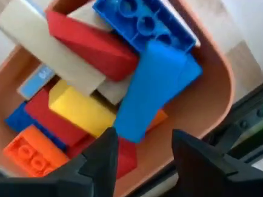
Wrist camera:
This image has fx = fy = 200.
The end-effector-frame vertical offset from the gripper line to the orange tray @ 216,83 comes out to 0.7 inches up.
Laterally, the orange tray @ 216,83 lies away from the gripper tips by 2.2 inches to the right.
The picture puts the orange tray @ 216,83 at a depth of 5.8 inches.
